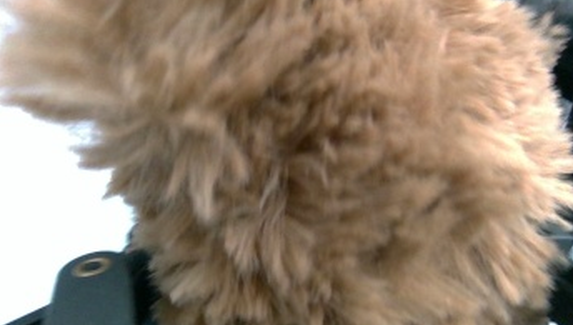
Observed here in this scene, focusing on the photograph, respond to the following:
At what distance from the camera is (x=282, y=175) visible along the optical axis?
0.067 meters

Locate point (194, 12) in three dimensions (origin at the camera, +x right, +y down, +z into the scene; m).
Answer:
(-0.017, -0.027, 0.066)

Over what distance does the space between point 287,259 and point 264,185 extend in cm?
1.4

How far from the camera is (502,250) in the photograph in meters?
0.067

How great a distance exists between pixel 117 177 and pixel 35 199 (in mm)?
119

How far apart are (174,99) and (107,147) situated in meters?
0.017

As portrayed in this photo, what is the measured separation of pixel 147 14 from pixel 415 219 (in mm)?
62

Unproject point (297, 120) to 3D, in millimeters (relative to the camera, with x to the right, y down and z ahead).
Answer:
(2, -8, 66)

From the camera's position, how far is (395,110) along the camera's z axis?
66 mm

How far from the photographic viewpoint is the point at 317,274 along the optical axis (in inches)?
2.55

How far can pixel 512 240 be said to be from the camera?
0.067 metres

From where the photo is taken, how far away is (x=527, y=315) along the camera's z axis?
0.069m

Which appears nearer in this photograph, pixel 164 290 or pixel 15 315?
pixel 164 290

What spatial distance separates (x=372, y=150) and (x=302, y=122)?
1.4cm

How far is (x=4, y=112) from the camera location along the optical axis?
0.190 metres

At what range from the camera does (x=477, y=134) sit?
2.66 inches

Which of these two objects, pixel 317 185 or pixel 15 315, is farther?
pixel 15 315

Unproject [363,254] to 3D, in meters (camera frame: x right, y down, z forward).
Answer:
(0.014, 0.017, 0.066)

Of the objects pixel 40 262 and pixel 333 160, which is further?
pixel 40 262

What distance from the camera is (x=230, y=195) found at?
67mm
